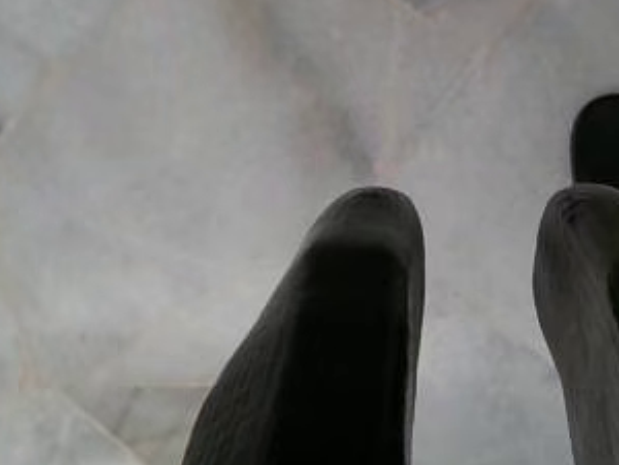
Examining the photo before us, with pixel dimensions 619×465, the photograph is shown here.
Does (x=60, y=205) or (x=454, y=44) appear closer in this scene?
(x=454, y=44)

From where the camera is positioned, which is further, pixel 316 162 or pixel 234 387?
pixel 316 162

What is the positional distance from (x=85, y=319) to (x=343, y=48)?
34.3cm

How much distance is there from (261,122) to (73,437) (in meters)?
0.348

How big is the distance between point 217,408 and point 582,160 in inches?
23.18

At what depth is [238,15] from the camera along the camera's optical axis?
70.1 cm

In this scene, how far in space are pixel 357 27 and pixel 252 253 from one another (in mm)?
211

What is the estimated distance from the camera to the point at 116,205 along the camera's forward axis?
76.8 centimetres

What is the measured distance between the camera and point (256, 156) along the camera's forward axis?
716 millimetres

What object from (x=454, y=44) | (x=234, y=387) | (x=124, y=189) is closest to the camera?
(x=234, y=387)

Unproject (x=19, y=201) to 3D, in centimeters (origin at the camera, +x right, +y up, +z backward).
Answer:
(-26.0, 3.0, -80.0)

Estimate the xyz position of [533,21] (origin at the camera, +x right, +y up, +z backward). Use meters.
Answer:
(0.173, 0.163, -0.625)

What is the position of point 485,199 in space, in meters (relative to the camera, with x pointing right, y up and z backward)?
(0.141, 0.026, -0.660)

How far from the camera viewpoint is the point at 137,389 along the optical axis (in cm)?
79.4

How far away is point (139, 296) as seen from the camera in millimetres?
777

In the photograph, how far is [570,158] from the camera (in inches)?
24.93

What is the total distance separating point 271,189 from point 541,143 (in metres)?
0.229

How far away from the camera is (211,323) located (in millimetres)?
757

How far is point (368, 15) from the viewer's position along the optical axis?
66.6 cm

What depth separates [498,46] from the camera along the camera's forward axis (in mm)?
637

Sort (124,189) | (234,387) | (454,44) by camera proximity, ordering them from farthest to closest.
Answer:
(124,189) → (454,44) → (234,387)

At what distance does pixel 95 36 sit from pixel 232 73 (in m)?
0.130

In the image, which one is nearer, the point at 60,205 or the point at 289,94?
the point at 289,94
